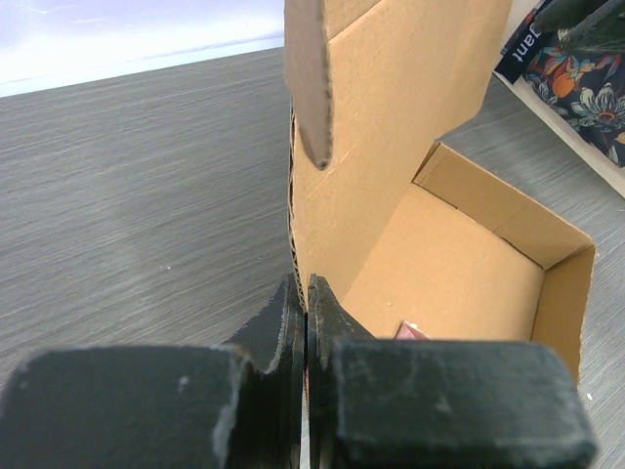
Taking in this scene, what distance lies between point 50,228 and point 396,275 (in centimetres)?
31.0

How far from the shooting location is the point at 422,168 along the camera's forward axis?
0.41 meters

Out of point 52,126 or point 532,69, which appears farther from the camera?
point 532,69

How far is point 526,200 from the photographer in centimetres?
38.0

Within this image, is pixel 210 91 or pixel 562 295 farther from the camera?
pixel 210 91

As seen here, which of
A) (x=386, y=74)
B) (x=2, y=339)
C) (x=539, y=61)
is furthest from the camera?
(x=539, y=61)

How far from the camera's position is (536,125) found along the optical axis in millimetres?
534

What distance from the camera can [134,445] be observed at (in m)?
0.03

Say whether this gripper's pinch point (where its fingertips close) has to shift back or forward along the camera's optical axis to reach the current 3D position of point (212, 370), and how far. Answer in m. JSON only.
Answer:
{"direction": "back", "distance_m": 0.117}

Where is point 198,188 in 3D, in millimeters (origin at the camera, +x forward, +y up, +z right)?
(368, 47, -110)

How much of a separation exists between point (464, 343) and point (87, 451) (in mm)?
32

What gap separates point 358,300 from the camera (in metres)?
0.35

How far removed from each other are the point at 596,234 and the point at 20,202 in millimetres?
612

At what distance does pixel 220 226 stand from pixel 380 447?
0.34 m

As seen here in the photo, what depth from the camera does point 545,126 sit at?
537mm

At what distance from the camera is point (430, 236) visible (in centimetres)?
40.2

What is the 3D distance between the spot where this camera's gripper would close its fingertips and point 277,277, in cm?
20.0

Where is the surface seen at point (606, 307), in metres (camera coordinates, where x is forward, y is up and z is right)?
(0.417, -0.078, 0.323)

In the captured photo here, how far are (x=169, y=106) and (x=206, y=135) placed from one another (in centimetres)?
5.3

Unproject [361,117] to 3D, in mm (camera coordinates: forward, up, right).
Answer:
(176, 55, 22)

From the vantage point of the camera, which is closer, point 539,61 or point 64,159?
point 64,159

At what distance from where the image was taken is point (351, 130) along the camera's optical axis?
6.80 inches

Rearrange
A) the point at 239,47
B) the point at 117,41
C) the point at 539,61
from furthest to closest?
the point at 539,61
the point at 239,47
the point at 117,41

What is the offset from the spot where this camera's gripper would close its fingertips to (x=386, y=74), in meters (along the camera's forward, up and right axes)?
(0.030, 0.094, 0.037)

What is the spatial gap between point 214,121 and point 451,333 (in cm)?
32.1

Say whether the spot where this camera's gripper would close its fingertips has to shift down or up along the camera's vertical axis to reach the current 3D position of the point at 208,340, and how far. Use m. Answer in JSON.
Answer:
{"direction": "down", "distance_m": 0.066}

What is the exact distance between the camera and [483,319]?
0.37 m
